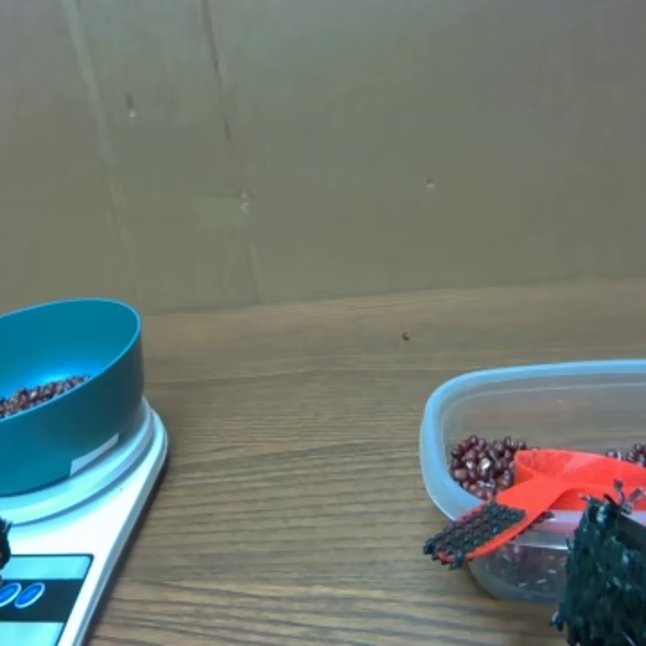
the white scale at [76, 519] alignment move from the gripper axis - left 130 mm; down 180 mm
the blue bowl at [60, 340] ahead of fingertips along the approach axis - 334 mm
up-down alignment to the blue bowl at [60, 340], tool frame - down 132 mm
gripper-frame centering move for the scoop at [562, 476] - right 123 mm; down 105 mm
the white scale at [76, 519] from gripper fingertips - 293 mm
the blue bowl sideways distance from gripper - left 185 mm
